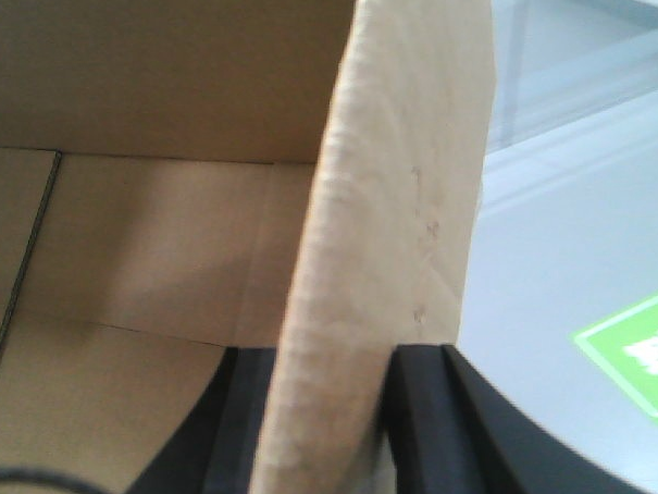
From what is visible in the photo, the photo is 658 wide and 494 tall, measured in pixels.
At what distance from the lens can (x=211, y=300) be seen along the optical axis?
36.4 centimetres

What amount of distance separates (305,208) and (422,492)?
12.56 inches

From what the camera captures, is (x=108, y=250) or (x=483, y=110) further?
(x=108, y=250)

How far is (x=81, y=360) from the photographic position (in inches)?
14.31

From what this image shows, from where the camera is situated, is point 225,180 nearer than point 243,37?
No

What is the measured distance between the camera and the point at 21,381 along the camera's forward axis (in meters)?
0.380

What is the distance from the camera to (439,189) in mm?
154

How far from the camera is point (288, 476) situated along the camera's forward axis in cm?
7.6

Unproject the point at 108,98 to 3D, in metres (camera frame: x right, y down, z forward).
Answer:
(-0.130, -0.087, 0.319)

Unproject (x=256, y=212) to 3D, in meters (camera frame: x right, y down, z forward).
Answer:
(-0.051, -0.024, 0.378)

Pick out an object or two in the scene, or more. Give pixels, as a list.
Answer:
- green label (637,356)

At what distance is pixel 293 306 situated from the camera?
3.33 inches

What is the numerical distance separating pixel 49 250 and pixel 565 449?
0.420m

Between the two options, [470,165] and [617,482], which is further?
[470,165]

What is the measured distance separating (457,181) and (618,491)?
0.406 ft

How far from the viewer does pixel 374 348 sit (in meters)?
0.099

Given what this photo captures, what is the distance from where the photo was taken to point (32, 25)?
27.3 cm

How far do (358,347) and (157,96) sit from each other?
25.4 centimetres
